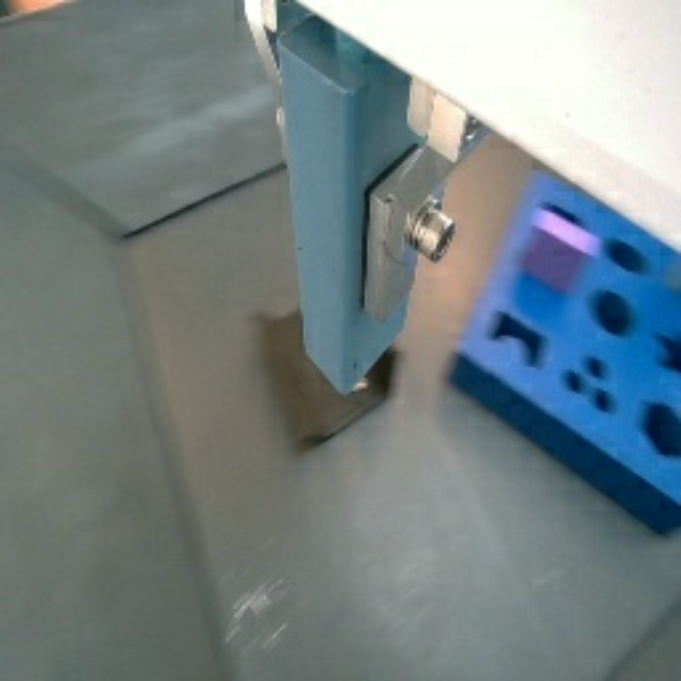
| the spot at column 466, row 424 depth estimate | 42.9 centimeters |
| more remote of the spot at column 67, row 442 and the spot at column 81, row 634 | the spot at column 67, row 442 |
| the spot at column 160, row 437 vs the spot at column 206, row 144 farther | the spot at column 206, row 144 |
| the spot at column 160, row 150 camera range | 52.3 centimeters |
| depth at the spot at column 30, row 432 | 32.9 centimeters |
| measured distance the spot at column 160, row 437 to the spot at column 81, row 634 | 15.4 centimeters |
